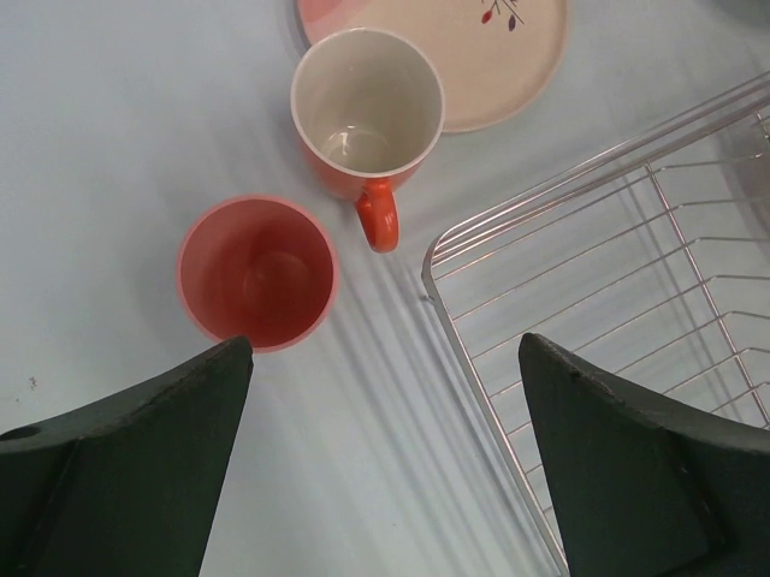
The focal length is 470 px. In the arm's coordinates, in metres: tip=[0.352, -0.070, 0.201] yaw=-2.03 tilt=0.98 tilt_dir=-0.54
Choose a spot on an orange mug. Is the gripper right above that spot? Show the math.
Orange mug: pixel (367, 93)
Spot straight below the gripper: (354, 342)
Gap right in the image ≈ 0.006 m
Gap up in the image ≈ 0.160 m
Image right, in the arm's axes = (cos(yaw), sin(yaw)) = (cos(-2.03), sin(-2.03)) = (-0.443, -0.896)
Image up, in the arm's axes = (-sin(yaw), cos(yaw)) = (0.896, -0.443)
Move = gap right * image right + gap up * image up = 0.006 * (-0.443, -0.896) + 0.160 * (0.896, -0.443) = (0.141, -0.076) m
Goal = tip + move = (0.352, -0.070) + (0.141, -0.076) = (0.493, -0.146) m
Distance to move = sqrt(0.141^2 + (-0.076)^2) = 0.160 m
Lined up (within 0.02 m)? 0.160 >= 0.02, so no
